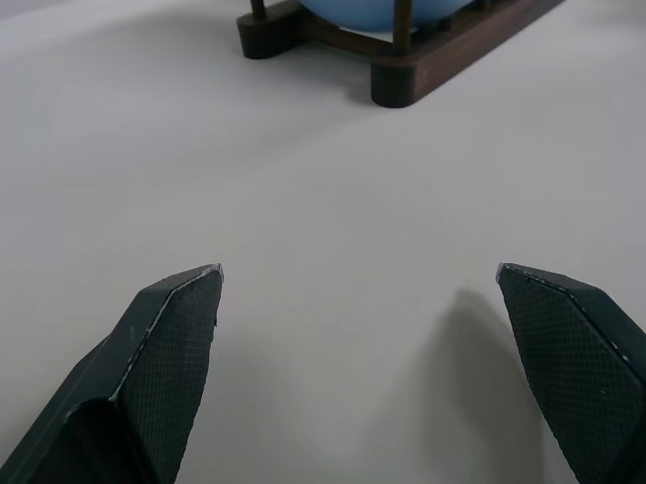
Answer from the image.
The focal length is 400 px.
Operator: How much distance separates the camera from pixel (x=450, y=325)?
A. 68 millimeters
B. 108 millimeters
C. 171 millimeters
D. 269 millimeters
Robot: B. 108 millimeters
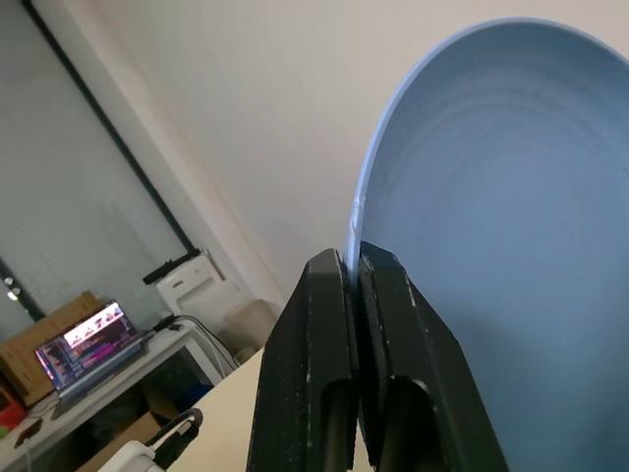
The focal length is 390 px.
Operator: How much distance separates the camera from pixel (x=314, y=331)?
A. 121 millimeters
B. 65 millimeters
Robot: B. 65 millimeters
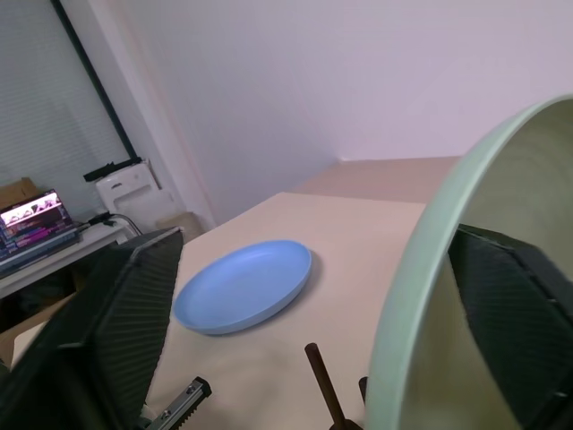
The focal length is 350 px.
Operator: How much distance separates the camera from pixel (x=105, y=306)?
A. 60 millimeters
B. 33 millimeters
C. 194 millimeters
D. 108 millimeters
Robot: A. 60 millimeters
